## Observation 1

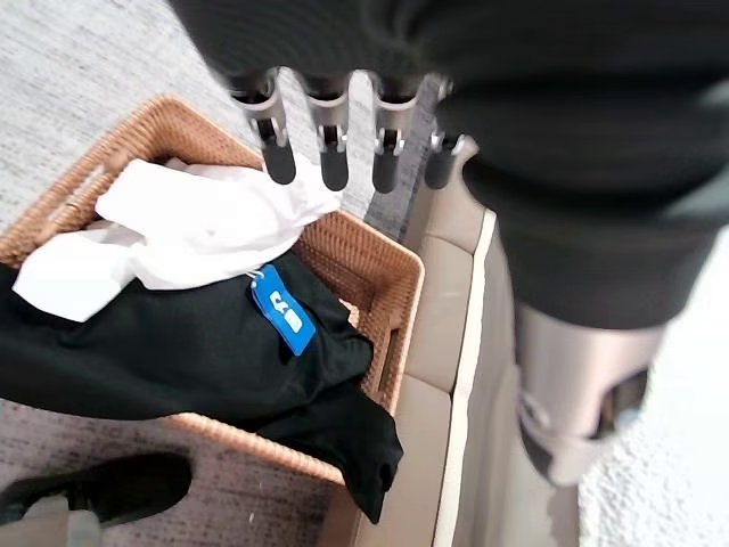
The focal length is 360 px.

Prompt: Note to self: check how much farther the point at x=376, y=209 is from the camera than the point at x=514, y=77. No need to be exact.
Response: 816 millimeters.

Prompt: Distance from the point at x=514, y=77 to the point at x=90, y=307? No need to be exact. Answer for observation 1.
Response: 359 millimeters.

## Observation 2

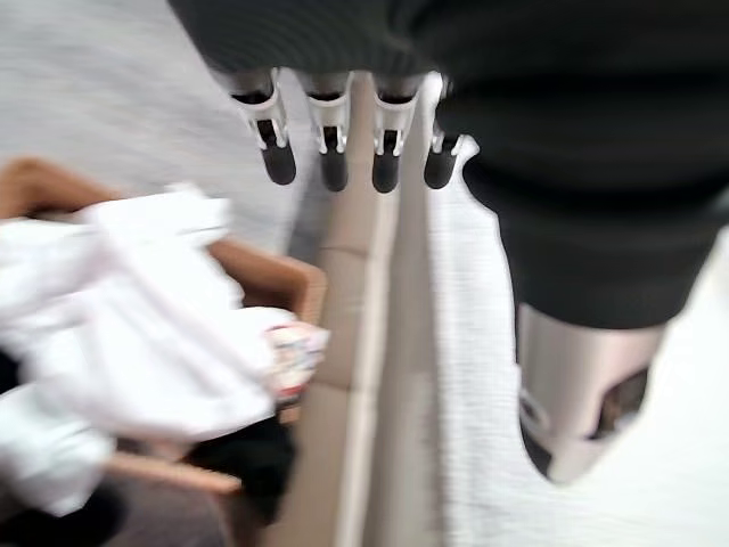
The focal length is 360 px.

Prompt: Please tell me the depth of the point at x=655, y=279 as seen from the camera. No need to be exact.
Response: 63 millimeters.

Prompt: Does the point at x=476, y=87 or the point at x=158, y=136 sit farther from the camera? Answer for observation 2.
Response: The point at x=158, y=136.

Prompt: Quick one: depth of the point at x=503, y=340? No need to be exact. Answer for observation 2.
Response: 443 millimeters.

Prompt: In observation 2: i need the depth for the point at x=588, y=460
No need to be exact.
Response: 95 millimeters.

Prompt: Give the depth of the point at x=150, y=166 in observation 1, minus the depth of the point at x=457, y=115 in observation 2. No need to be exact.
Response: 314 millimeters.

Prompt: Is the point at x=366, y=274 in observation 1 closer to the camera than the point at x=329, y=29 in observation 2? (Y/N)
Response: N.

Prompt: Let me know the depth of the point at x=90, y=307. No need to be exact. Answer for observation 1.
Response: 298 millimeters.

